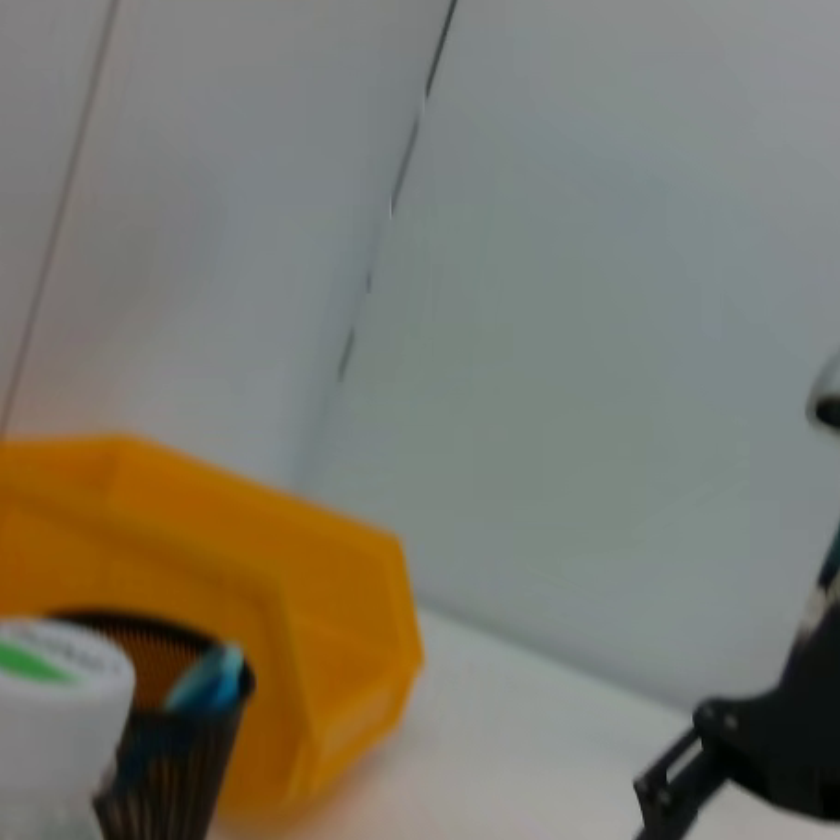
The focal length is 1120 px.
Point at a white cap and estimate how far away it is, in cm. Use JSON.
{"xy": [32, 698], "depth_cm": 18.0}
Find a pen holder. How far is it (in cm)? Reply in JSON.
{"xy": [156, 809], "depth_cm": 37.2}
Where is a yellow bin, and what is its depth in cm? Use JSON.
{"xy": [122, 523], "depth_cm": 50.6}
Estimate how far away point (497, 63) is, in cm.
89.0
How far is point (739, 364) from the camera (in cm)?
84.0
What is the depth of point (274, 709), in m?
0.483
